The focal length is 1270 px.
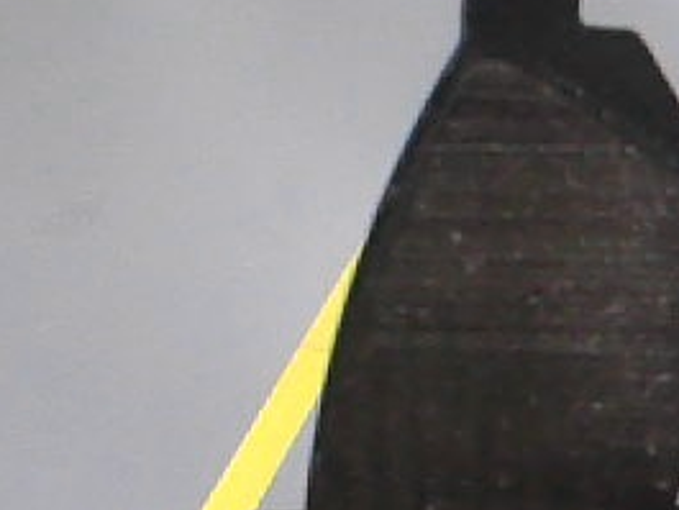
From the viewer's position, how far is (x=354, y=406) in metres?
0.119

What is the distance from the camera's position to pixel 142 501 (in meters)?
1.387

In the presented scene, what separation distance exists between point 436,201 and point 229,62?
1984 millimetres

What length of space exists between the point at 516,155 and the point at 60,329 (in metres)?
1.537

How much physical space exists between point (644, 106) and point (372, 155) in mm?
1745

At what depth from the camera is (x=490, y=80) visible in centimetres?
11.2

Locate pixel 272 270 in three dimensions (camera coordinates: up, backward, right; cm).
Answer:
(-2.1, -167.0, -8.6)

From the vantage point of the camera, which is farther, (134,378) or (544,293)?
(134,378)

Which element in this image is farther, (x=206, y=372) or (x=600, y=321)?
(x=206, y=372)

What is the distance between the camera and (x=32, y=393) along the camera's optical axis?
1523 millimetres

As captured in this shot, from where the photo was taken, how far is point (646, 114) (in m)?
0.115

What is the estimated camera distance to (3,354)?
5.183 ft

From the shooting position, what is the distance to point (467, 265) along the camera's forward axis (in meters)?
0.116

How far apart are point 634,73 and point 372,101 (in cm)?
185.9

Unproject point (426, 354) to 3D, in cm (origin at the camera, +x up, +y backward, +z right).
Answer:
(-0.9, -11.7, 0.8)

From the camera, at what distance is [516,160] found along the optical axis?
0.114 m

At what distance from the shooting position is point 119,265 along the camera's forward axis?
66.66 inches

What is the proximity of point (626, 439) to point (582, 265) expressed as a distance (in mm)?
17

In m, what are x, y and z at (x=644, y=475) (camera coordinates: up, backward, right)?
(-0.021, -0.116, 0.028)

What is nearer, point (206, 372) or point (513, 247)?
point (513, 247)
